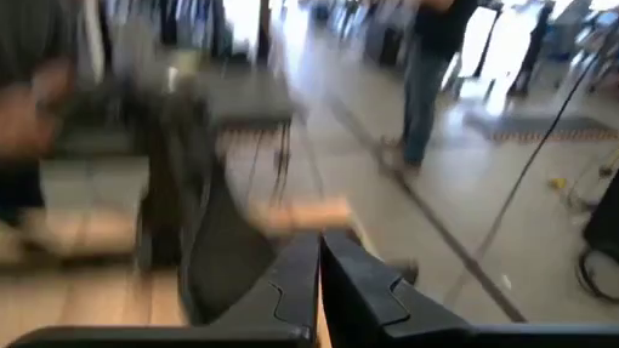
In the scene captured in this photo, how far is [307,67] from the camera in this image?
192.68 inches

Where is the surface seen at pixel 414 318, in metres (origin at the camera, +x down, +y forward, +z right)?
(0.022, 0.062, 0.016)

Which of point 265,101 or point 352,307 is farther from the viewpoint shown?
point 265,101

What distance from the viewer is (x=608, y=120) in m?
4.187

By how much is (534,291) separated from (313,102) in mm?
2516

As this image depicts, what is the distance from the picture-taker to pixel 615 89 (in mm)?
4735

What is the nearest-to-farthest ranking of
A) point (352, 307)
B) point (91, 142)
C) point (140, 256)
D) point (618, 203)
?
point (352, 307) < point (140, 256) < point (91, 142) < point (618, 203)

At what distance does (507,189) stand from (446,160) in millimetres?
484

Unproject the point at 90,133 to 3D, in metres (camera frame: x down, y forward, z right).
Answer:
(-0.104, 0.985, -0.568)

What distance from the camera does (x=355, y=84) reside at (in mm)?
4495

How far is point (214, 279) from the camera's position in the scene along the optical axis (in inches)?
9.82

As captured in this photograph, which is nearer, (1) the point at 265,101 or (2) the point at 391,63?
(1) the point at 265,101

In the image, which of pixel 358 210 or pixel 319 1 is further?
pixel 319 1

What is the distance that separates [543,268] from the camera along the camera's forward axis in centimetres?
213.8

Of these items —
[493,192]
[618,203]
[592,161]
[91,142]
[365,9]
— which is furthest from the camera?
[365,9]

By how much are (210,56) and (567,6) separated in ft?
14.622

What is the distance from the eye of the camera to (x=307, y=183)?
102.85 inches

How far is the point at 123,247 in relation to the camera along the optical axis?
2.353ft

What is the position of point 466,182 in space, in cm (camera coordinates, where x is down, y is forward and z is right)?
(6.0, 283.0, 109.4)

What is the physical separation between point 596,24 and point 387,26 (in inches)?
85.00

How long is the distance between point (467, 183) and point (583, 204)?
0.723 meters

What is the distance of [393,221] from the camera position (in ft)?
7.724

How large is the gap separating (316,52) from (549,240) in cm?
400.7
